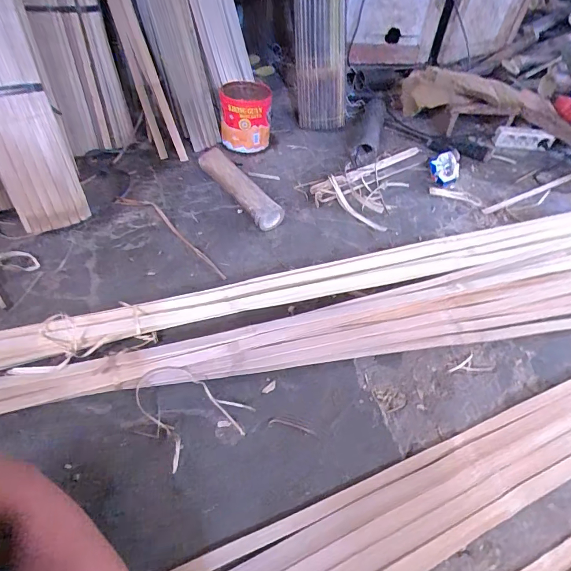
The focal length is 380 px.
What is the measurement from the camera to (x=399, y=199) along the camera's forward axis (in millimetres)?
1086

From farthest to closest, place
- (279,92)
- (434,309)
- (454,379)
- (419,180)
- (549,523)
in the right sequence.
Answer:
(279,92)
(419,180)
(434,309)
(454,379)
(549,523)

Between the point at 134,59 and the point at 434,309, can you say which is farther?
the point at 134,59

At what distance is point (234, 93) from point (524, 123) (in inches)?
38.91

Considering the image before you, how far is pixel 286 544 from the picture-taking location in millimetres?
501

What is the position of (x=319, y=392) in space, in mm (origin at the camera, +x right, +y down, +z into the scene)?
(58, 183, 656)

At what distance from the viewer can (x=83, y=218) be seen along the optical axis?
0.890 metres

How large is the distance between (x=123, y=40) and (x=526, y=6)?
5.278ft

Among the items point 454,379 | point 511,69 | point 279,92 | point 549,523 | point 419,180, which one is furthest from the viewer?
point 511,69

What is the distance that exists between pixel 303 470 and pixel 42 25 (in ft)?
4.008

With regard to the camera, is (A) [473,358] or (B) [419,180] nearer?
(A) [473,358]

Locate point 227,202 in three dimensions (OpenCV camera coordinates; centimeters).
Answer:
(-14.6, -21.1, 97.4)

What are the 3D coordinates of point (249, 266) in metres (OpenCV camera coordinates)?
(-0.079, -0.043, 0.851)

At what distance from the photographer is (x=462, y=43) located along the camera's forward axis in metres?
1.609

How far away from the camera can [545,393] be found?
686 millimetres

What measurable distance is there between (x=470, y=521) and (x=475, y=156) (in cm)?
105.4

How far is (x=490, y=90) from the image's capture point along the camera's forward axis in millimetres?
1304

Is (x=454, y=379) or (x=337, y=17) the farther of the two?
(x=337, y=17)

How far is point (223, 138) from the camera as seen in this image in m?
1.193

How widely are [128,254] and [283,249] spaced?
0.346 m

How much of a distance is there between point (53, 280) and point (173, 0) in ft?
4.072

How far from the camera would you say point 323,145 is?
1.255 meters

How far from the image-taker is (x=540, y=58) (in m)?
1.625
